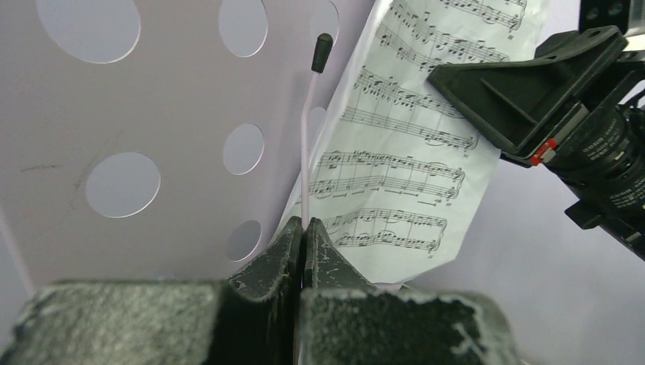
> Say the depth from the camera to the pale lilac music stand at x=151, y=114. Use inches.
4.1in.
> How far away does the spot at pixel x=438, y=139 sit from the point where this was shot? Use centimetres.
24.0cm.
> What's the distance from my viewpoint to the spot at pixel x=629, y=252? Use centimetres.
65.2cm.
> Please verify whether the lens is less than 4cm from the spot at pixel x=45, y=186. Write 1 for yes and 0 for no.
0
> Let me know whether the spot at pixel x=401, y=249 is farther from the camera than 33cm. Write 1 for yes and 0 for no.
0
